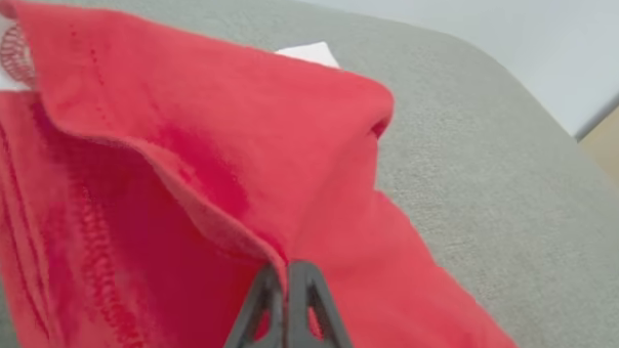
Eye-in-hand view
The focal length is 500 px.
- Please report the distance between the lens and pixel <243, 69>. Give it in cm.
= 16.1
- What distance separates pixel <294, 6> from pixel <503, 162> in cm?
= 21.2
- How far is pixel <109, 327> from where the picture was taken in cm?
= 11.7
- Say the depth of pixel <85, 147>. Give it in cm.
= 13.4
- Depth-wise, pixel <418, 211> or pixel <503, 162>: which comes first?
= pixel <418, 211>
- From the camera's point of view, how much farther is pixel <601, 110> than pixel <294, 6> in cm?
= 77.6
